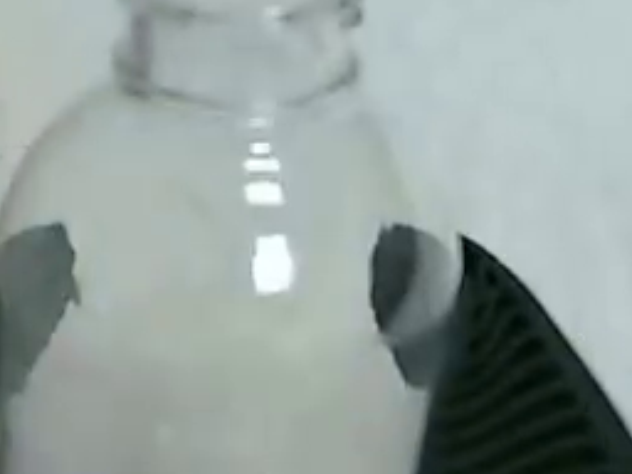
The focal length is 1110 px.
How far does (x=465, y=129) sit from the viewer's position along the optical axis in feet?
0.732

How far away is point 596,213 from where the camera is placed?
0.210 meters

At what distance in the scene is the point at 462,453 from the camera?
103mm

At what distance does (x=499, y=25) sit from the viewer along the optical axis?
9.31 inches

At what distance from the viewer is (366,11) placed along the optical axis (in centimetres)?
24.2

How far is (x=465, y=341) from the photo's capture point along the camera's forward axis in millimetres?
119

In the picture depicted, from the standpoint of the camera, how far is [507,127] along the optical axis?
223mm

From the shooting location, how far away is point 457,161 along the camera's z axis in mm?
219

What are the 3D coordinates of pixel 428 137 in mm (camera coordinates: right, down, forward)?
(22, -20, 223)

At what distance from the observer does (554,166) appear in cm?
21.7

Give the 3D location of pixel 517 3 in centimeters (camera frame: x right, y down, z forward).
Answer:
(4.3, -5.0, 23.9)
